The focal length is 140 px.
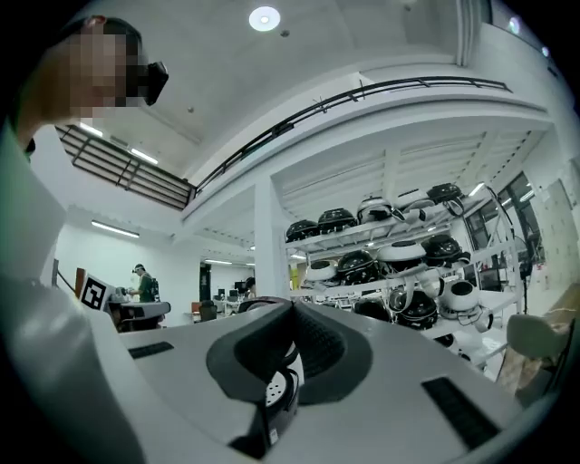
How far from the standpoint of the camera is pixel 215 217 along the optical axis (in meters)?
2.220

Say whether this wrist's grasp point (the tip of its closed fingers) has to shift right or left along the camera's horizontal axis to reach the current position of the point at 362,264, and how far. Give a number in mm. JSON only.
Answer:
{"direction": "right", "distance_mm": 509}

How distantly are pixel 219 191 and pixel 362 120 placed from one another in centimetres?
209.7

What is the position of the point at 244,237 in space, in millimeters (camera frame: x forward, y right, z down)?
(4026, -1511, 97)

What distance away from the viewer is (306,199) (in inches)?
96.08

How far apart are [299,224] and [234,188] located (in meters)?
1.128

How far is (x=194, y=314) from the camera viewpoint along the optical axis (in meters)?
3.049

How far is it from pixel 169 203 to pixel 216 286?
4215 millimetres

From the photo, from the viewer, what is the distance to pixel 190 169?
3868 millimetres

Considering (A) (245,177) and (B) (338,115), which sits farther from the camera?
(A) (245,177)

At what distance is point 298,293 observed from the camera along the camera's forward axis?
108.3cm

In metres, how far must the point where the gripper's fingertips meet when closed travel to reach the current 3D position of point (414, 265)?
1.008

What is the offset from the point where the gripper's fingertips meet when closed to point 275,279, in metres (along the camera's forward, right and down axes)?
(0.991, -0.142, 0.318)

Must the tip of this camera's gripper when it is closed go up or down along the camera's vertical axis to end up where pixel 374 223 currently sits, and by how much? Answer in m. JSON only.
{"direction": "up", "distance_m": 0.137}

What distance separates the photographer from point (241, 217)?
111.27 inches

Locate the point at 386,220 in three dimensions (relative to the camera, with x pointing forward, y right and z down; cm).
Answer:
(88.7, 67.2, -10.2)

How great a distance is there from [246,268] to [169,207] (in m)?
4.833

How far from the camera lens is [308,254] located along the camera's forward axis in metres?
1.733

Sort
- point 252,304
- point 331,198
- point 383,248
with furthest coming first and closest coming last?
point 331,198 → point 383,248 → point 252,304

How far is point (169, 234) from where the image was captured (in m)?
2.970

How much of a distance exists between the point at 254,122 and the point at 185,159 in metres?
2.696

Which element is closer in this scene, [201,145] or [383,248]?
[383,248]

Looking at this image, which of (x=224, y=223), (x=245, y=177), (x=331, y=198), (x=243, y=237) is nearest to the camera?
(x=245, y=177)

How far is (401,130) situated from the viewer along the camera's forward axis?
91.1cm

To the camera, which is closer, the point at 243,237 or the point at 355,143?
the point at 355,143

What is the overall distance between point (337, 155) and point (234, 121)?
3.267 m

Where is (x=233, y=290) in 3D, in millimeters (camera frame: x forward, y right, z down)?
(5668, -2742, 2523)
